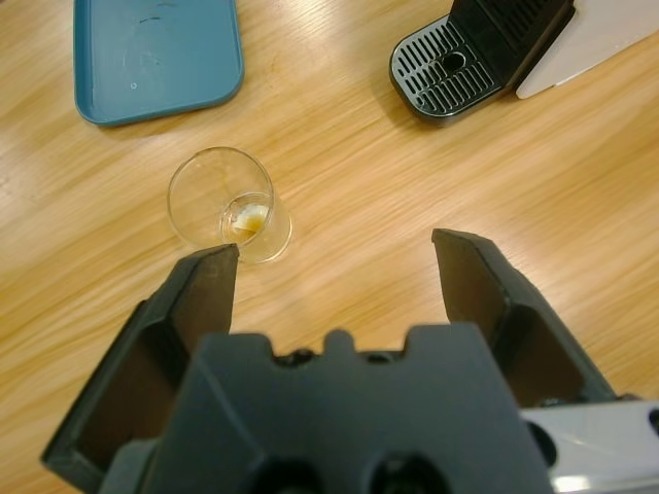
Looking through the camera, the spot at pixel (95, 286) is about 28.4 centimeters away.
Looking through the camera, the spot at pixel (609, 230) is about 26.6 centimeters away.
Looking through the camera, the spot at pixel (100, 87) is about 30.1 centimeters away.
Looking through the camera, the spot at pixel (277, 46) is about 29.9 centimeters away.
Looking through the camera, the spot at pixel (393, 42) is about 29.4 centimeters away.
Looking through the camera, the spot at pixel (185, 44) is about 30.1 centimeters away.
